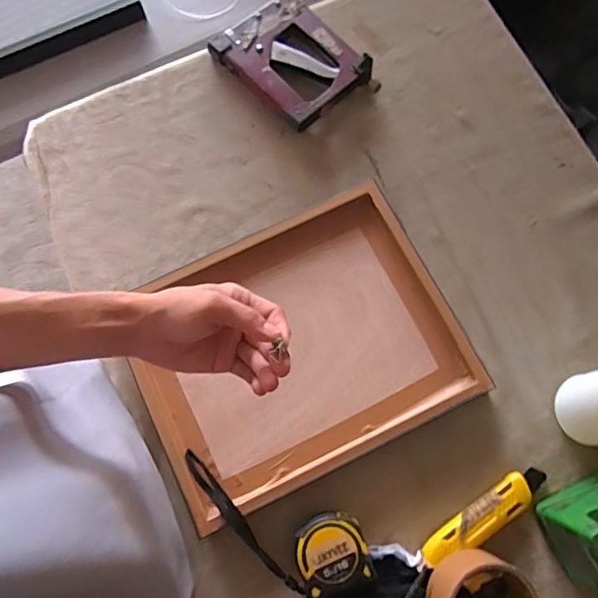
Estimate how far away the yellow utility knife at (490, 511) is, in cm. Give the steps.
Edges: (425, 563), (543, 471)
Real span across the view ≈ 14.4 cm
Span in pixels = √((543 − 425)² + (563 − 471)²) = 150 px
Focal length ≈ 520 px
Distance from the camera = focal length × real span ÷ span in pixels = 520 × 14.4 ÷ 150 = 49.9 cm
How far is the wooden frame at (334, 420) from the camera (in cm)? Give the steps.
Edges: (155, 430), (436, 284)
Real span across the view ≈ 33.2 cm
Span in pixels = √((436 − 155)² + (430 − 284)²) = 317 px
Distance from the camera = focal length × real span ÷ span in pixels = 520 × 33.2 ÷ 317 = 54.5 cm
